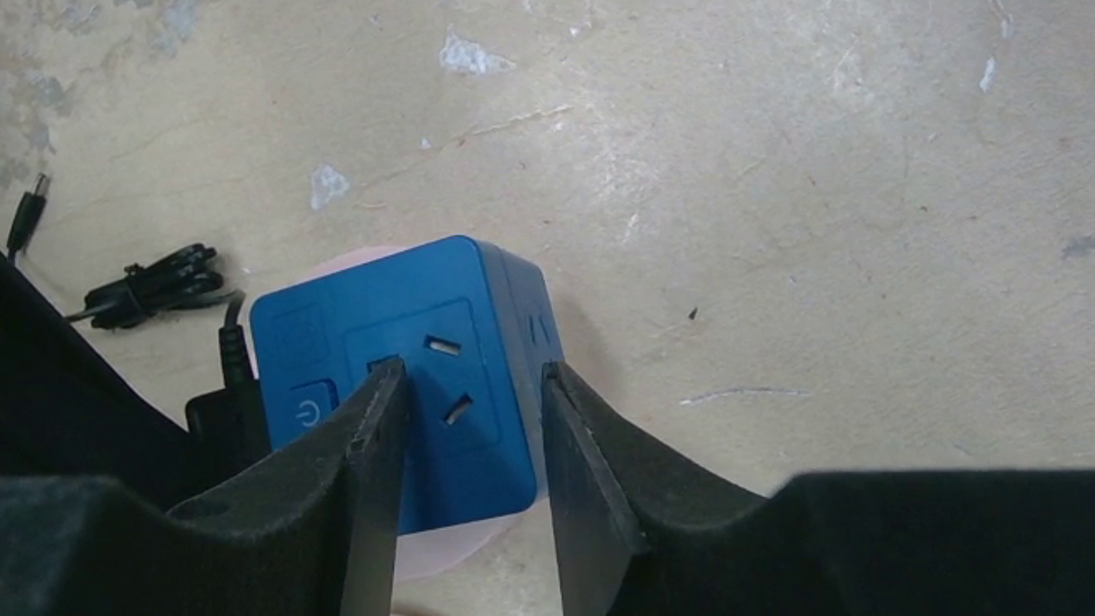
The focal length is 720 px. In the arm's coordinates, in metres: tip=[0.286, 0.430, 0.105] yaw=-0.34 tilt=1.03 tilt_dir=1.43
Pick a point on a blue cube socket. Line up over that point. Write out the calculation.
Blue cube socket: at (438, 305)
Going straight down, the gripper lands at: (474, 377)
Error right in the picture ~ -0.008 m
Error up in the picture ~ 0.015 m
Picture right, in the arm's axes = (cos(yaw), sin(yaw)) = (cos(-0.34), sin(-0.34)) = (0.943, -0.333)
Picture up, in the arm's axes = (-sin(yaw), cos(yaw)) = (0.333, 0.943)
Move = error right * picture right + error up * picture up = -0.008 * (0.943, -0.333) + 0.015 * (0.333, 0.943) = (-0.003, 0.017) m
Target = tip + move = (0.286, 0.430) + (-0.003, 0.017) = (0.283, 0.447) m
Length of the move = sqrt((-0.003)**2 + 0.017**2) = 0.017 m
Lined up before moving (within 0.02 m)? 0.017 < 0.02, so yes
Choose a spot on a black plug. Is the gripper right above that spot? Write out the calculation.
Black plug: at (33, 199)
Going straight down, the gripper lands at: (474, 377)
Error right in the picture ~ -0.238 m
Error up in the picture ~ 0.078 m
Picture right, in the arm's axes = (cos(yaw), sin(yaw)) = (cos(-0.34), sin(-0.34)) = (0.943, -0.333)
Picture up, in the arm's axes = (-sin(yaw), cos(yaw)) = (0.333, 0.943)
Move = error right * picture right + error up * picture up = -0.238 * (0.943, -0.333) + 0.078 * (0.333, 0.943) = (-0.198, 0.153) m
Target = tip + move = (0.286, 0.430) + (-0.198, 0.153) = (0.088, 0.583) m
Length of the move = sqrt((-0.198)**2 + 0.153**2) = 0.250 m
Lined up (within 0.02 m)? 0.250 >= 0.02, so no
